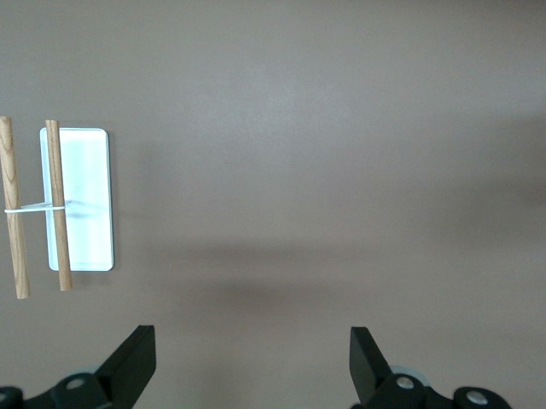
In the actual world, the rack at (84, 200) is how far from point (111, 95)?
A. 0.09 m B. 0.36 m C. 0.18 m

C.

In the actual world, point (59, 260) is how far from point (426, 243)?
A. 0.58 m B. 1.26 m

A.

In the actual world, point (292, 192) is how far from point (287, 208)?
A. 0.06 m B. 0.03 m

B.

